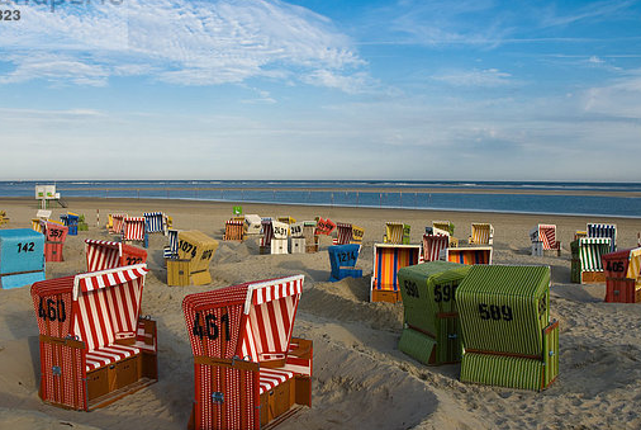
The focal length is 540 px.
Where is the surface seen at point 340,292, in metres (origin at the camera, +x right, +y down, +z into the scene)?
(0.53, 2.10, 14.79)

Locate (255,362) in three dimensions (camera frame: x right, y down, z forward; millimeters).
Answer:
(-840, 1891, 7010)

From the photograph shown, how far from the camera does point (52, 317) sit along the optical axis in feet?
25.4

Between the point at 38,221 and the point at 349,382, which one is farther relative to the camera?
the point at 38,221

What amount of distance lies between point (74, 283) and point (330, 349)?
453 centimetres

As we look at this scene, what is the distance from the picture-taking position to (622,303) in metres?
14.1

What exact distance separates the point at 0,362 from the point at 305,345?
202 inches

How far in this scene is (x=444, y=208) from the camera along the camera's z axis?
64851mm

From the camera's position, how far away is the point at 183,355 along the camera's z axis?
32.4 ft

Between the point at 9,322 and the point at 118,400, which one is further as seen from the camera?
the point at 9,322

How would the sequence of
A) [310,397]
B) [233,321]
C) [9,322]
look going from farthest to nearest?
1. [9,322]
2. [310,397]
3. [233,321]

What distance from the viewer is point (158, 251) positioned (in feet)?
76.5

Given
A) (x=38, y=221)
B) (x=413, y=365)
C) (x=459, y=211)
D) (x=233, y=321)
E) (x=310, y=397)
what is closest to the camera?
(x=233, y=321)

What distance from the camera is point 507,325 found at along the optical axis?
836cm

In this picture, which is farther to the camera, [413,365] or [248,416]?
[413,365]

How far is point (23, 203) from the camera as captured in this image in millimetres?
68230

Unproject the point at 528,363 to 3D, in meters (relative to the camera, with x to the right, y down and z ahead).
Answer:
(3.20, 2.28, 8.41)

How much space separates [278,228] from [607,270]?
12542 millimetres

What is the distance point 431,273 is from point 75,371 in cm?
594

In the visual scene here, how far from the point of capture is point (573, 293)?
1590cm

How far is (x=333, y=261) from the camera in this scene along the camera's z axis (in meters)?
17.0

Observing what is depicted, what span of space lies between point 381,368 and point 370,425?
152 centimetres

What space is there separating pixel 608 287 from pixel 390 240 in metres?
11.0
